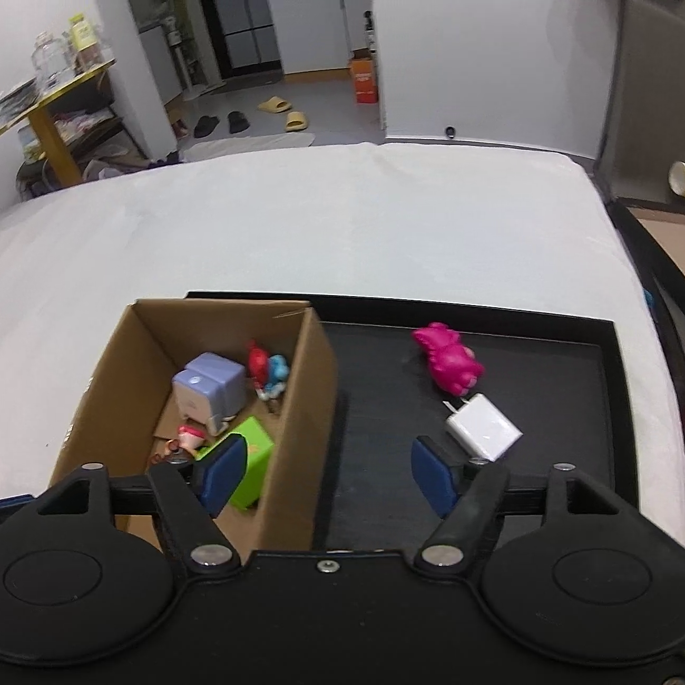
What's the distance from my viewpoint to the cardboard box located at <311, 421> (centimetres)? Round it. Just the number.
24
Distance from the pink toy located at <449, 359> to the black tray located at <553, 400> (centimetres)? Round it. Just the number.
10
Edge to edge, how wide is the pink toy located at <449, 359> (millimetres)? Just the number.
35
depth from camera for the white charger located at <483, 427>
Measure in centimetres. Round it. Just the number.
27
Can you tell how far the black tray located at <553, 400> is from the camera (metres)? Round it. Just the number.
0.29
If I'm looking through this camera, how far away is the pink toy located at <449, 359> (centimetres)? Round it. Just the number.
29
